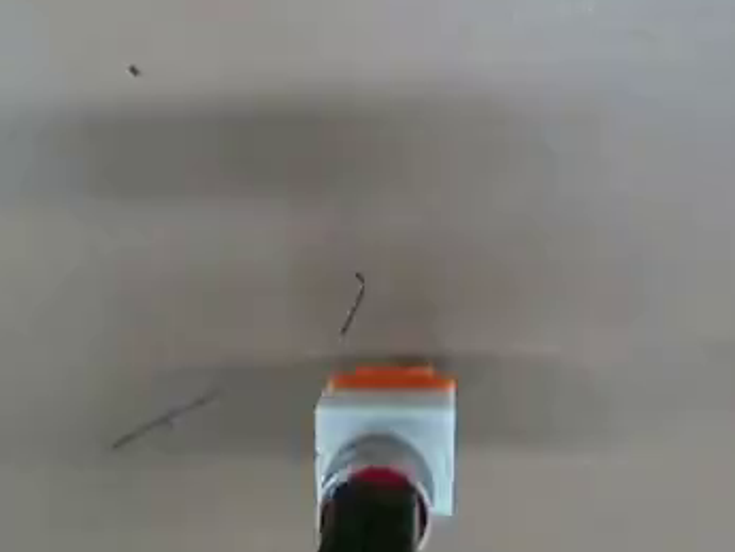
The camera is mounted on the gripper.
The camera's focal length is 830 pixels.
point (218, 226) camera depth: 0.260m
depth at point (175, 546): 0.288m
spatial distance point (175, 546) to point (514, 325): 0.138m
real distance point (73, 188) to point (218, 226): 0.047m
